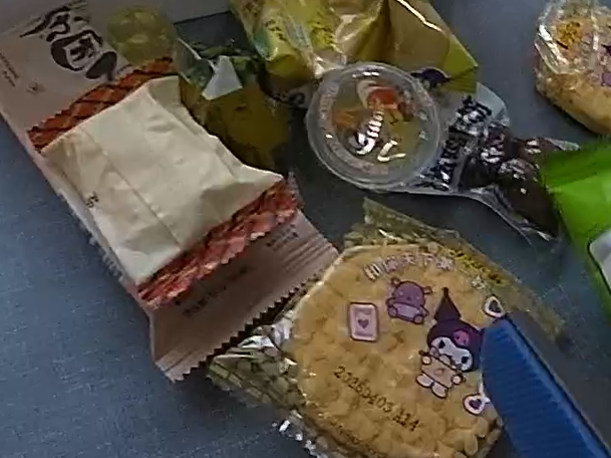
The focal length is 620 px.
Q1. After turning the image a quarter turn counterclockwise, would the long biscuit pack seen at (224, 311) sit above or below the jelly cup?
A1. below

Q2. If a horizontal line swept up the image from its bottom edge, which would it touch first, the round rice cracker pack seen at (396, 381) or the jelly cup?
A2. the round rice cracker pack

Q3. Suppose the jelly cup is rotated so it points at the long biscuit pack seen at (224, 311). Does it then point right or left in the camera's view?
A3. left

